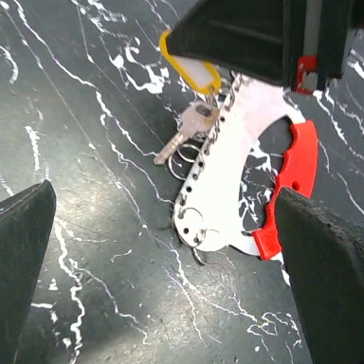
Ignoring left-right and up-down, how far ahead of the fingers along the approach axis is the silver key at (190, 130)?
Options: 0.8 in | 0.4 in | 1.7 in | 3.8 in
3.8 in
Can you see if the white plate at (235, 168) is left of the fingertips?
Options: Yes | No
No
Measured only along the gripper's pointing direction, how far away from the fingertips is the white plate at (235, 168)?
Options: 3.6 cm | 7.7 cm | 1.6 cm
7.7 cm
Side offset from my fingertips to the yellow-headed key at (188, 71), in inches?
Right 0.6 in
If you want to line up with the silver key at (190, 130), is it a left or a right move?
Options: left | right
right
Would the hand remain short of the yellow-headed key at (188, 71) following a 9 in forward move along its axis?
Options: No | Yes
No
